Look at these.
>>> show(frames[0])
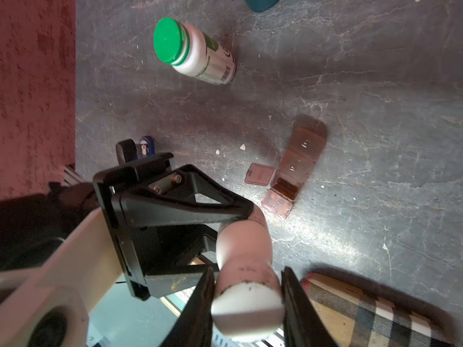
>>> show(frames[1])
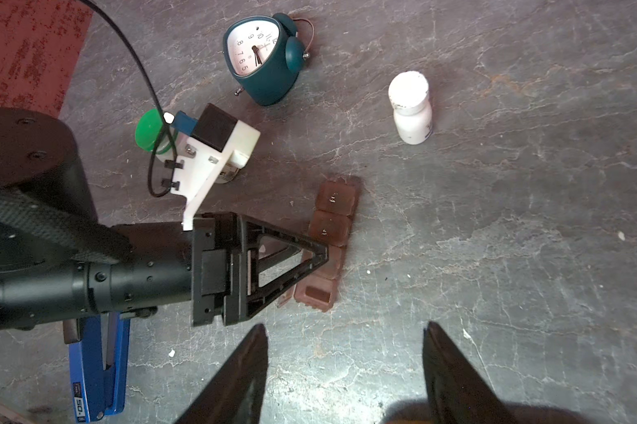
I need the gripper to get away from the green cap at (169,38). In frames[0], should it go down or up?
down

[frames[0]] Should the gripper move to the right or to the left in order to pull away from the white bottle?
right

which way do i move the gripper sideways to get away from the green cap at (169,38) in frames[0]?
right

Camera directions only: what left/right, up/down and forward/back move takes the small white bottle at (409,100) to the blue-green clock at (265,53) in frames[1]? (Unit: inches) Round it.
left 6, up 3 and forward 4

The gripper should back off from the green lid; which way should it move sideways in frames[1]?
right

